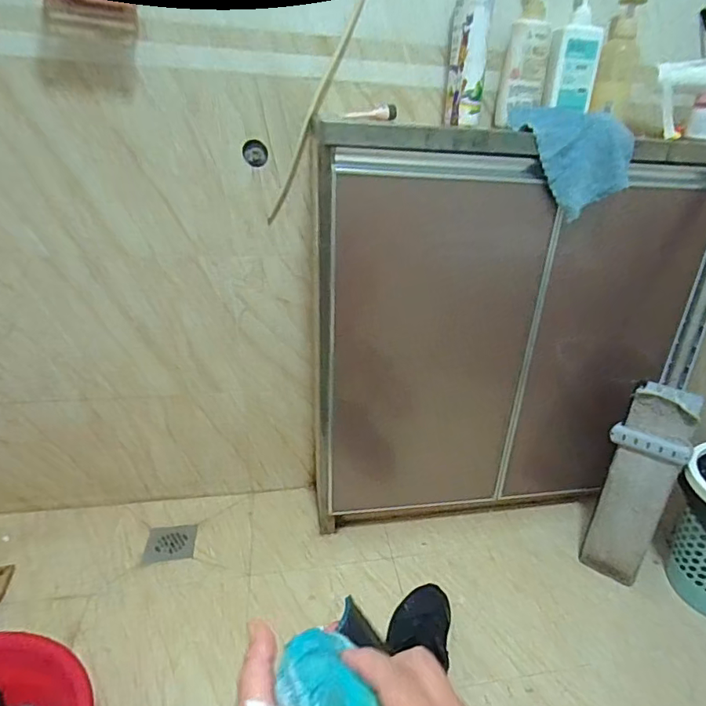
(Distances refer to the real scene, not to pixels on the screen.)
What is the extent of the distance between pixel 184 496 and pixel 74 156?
726 millimetres

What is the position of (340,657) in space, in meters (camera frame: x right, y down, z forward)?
(-0.008, 0.197, 0.313)

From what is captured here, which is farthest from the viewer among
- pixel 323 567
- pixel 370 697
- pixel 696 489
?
pixel 323 567

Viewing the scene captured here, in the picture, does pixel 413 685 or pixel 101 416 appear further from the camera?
pixel 101 416

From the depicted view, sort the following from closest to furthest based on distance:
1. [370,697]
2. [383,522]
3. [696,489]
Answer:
[370,697], [696,489], [383,522]

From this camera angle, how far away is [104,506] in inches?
46.34

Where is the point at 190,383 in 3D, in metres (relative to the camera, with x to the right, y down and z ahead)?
(-0.338, 0.070, 1.097)

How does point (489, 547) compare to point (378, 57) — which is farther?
point (489, 547)

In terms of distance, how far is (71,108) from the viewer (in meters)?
0.875

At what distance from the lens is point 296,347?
1.091m

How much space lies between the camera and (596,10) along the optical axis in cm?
87.3

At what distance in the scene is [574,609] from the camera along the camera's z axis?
0.910 meters

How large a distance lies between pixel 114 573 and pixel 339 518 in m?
0.464

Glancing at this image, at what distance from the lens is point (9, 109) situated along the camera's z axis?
0.868m

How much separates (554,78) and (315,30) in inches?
15.94

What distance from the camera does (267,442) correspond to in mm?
1178

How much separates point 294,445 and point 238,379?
0.701 feet

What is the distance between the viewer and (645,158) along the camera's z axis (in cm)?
85.9

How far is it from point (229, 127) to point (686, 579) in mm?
1176

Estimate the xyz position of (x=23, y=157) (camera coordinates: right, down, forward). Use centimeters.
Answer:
(-52.4, -30.7, 89.7)

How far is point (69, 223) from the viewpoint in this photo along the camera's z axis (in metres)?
0.943

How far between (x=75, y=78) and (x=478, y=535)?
3.630 feet

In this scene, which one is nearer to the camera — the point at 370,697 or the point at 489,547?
the point at 370,697
